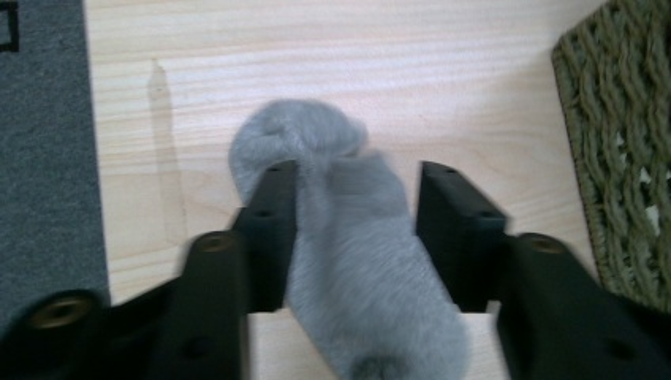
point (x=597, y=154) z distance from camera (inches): 6
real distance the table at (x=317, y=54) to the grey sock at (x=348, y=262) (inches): 4
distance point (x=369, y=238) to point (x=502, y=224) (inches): 3
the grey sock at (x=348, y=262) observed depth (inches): 6
